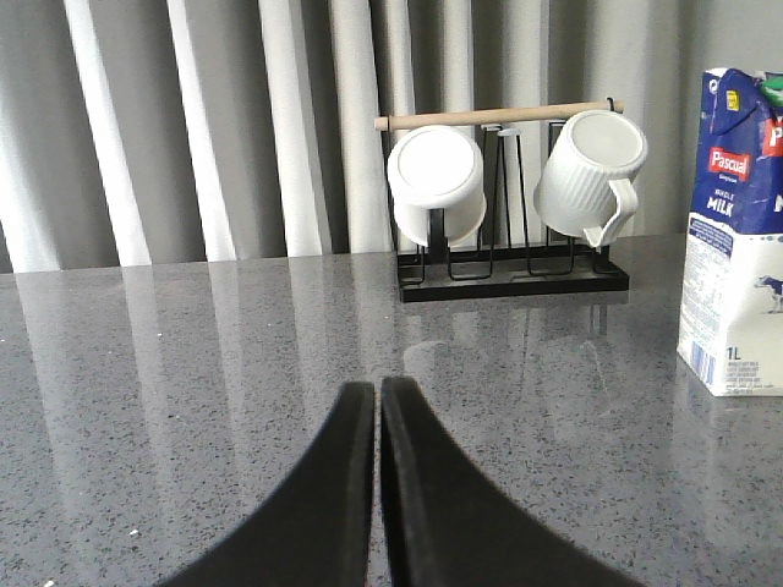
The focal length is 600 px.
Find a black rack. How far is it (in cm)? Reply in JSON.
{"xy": [560, 265], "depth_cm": 66.2}
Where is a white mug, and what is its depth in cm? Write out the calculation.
Pixel: (585, 198)
Edge pixels: (570, 235), (621, 115)
Span in the image = sqrt((621 - 570)^2 + (235 - 115)^2) = 130 px
True span ≈ 12.0 cm
Depth = focal length * true span / span in the image = 600 * 12.0 / 130 = 55.4 cm
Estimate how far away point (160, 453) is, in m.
0.376
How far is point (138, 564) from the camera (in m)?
0.288
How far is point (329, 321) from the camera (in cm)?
56.6
